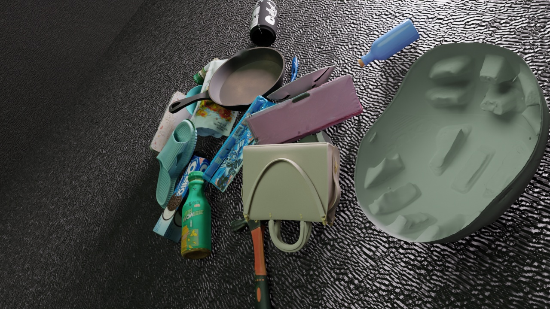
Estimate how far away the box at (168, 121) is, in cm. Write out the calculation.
Edge pixels: (184, 94), (157, 152)
Real span ≈ 20.8 cm
Span in pixels = sqrt((184 - 157)^2 + (152 - 94)^2) = 64 px
Focal length ≈ 390 px
Distance = focal length * real span / span in pixels = 390 * 20.8 / 64 = 126.8 cm
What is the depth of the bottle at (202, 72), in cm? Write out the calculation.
Edge pixels: (216, 57), (197, 84)
Real span ≈ 11.1 cm
Span in pixels = sqrt((216 - 197)^2 + (84 - 57)^2) = 33 px
Distance = focal length * real span / span in pixels = 390 * 11.1 / 33 = 131.2 cm
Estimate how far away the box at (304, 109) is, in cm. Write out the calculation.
Edge pixels: (253, 137), (356, 92)
Real span ≈ 22.9 cm
Span in pixels = sqrt((356 - 253)^2 + (137 - 92)^2) = 112 px
Distance = focal length * real span / span in pixels = 390 * 22.9 / 112 = 79.7 cm
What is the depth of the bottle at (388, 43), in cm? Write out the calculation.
Edge pixels: (359, 64), (415, 27)
Real span ≈ 14.2 cm
Span in pixels = sqrt((415 - 359)^2 + (64 - 27)^2) = 67 px
Distance = focal length * real span / span in pixels = 390 * 14.2 / 67 = 82.7 cm
